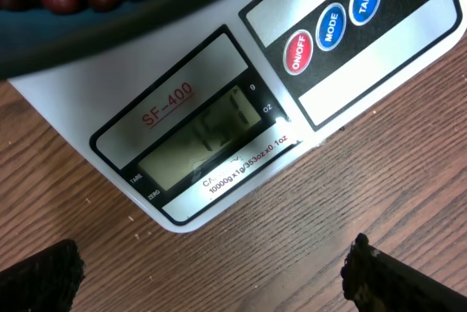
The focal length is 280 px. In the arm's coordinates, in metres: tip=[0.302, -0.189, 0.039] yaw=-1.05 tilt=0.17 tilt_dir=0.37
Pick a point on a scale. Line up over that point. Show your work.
Scale: pixel (189, 111)
Spot straight below the gripper: (215, 210)
Error right in the picture ≈ -0.010 m
Error up in the picture ≈ 0.045 m
Picture right, in the arm's axes = (cos(yaw), sin(yaw)) = (cos(-1.05), sin(-1.05)) = (0.498, -0.867)
Picture up, in the arm's axes = (-sin(yaw), cos(yaw)) = (0.867, 0.498)
Move = error right × picture right + error up × picture up = -0.010 × (0.498, -0.867) + 0.045 × (0.867, 0.498) = (0.034, 0.031) m
New position = tip + move = (0.302, -0.189) + (0.034, 0.031) = (0.336, -0.158) m
Length of the move = √(0.034² + 0.031²) = 0.046 m
Lined up before moving (within 0.02 m)? 0.046 ≥ 0.02, so no
